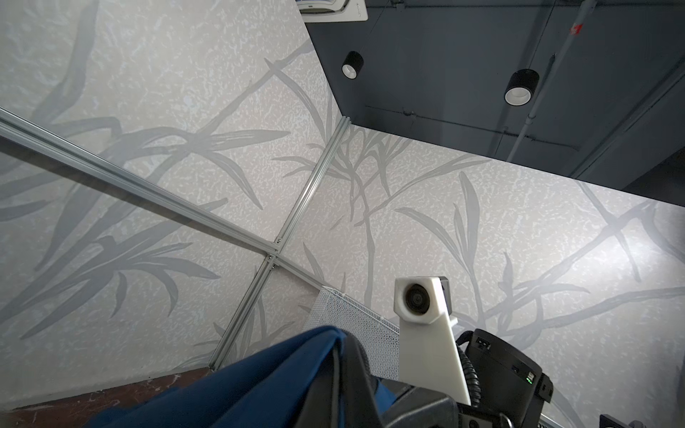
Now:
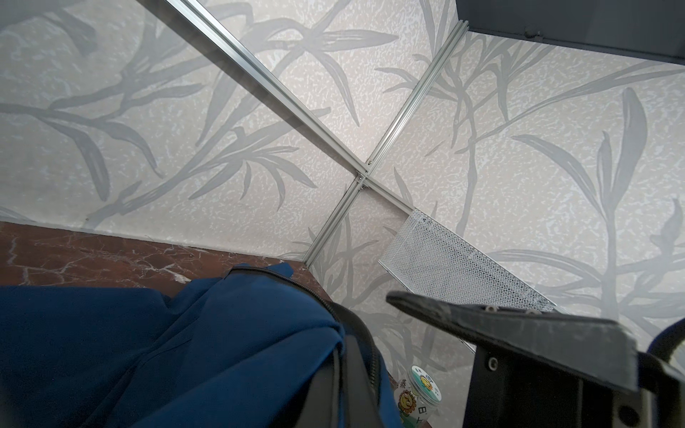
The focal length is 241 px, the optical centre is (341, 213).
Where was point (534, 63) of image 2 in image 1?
[401, 151]
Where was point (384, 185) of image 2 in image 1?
[295, 262]
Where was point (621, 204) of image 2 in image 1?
[476, 259]
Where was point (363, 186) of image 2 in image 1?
[274, 265]
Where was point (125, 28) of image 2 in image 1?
out of view
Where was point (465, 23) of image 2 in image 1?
[347, 118]
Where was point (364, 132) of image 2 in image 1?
[269, 213]
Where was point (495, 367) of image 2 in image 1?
moved
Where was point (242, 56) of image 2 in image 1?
[101, 168]
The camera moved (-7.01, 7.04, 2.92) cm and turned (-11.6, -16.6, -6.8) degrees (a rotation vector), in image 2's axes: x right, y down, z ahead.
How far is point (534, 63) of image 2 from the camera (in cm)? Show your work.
Match in image 1: (401, 151)
Lens distortion: small, but non-square pixels can throw off triangulation
Depth by eye ≈ 68.3 cm
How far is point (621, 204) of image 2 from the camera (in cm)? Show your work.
Match in image 1: (476, 259)
Lens distortion: small
Corrected for the turn = (476, 259) rotated by (11.6, 16.6, 6.8) degrees = (577, 238)
Parallax in x = 577 − 621 = -44 px
Pixels from centre = 577 − 341 = 236 px
Depth = (focal length × move right − pixels from centre × move ahead) ÷ parallax = (241 × (-7.01) − 236 × 2.92) ÷ (-44) = (-1689.41 − 689.12) ÷ (-44) = -2378.53 ÷ (-44) = 54.1 cm
